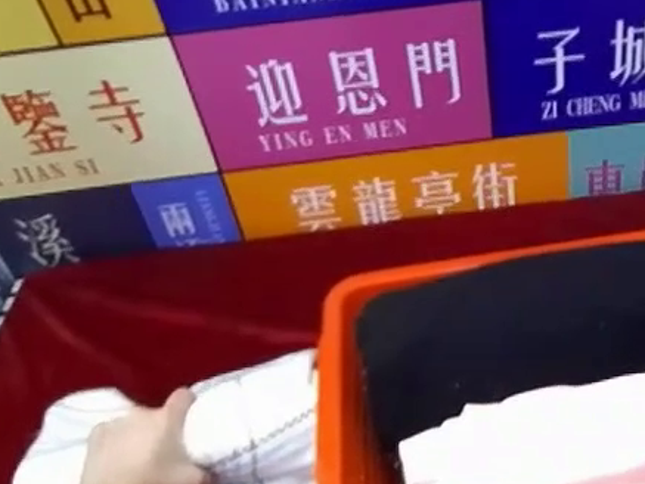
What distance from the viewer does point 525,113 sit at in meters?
0.83

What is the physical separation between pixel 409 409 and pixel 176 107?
444 mm

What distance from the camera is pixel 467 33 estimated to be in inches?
30.33

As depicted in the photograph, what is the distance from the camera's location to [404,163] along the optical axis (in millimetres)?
885

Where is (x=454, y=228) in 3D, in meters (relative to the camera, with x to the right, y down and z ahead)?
(0.153, -0.016, 0.889)

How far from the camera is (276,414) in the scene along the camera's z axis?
2.061 ft

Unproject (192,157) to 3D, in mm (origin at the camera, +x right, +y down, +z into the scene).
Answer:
(-137, -93, 898)

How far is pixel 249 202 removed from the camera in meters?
0.93

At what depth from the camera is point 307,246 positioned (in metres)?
0.92

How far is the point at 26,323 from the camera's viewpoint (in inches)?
36.13

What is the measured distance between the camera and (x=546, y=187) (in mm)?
883

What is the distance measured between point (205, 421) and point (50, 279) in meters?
0.40

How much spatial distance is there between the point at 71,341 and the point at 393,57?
17.58 inches

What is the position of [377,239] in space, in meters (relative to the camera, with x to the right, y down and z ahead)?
(0.066, -0.003, 0.905)

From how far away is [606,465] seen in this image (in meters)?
0.48

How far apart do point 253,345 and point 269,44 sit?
30.3 cm
